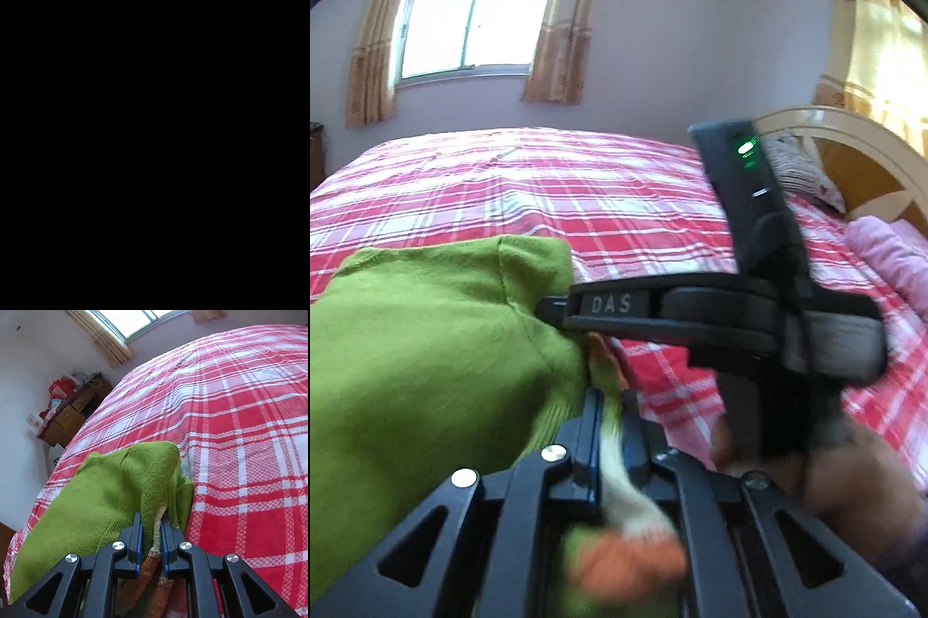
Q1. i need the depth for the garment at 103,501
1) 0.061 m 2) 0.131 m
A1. 2)

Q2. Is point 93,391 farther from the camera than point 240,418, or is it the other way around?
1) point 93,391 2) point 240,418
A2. 1)

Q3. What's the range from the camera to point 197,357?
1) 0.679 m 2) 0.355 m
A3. 2)

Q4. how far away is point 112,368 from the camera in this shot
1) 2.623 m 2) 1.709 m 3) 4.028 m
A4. 2)

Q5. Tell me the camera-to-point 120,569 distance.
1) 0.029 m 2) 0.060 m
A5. 2)

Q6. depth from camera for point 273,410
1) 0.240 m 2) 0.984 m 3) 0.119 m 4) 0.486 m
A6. 3)

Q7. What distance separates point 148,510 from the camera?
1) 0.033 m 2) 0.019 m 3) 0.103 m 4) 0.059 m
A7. 3)

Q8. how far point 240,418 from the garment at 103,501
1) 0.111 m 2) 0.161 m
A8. 2)

